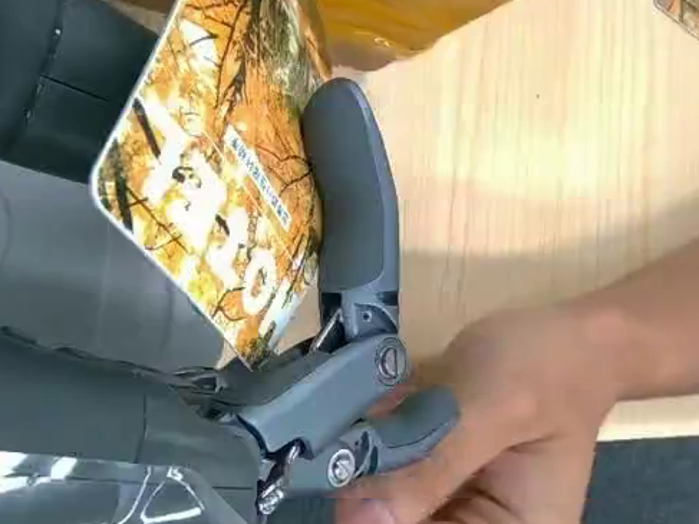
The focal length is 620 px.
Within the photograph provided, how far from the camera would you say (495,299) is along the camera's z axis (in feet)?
0.870

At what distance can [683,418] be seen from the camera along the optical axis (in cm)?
35.5

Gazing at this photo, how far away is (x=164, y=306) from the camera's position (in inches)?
7.27

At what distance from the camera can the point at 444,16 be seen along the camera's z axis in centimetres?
19.8

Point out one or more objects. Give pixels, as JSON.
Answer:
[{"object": "yellow card", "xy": [214, 174]}]
